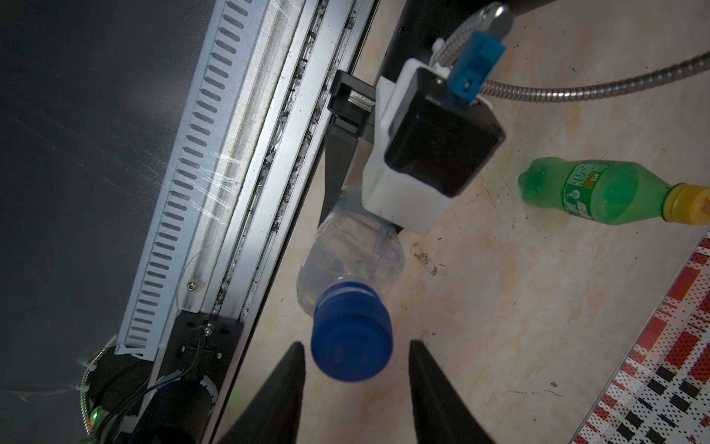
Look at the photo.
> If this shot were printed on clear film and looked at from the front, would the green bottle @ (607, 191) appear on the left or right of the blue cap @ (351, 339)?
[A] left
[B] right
B
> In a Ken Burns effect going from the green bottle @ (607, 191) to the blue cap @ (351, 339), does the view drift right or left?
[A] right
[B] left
B
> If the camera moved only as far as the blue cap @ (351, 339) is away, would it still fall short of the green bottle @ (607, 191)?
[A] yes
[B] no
A
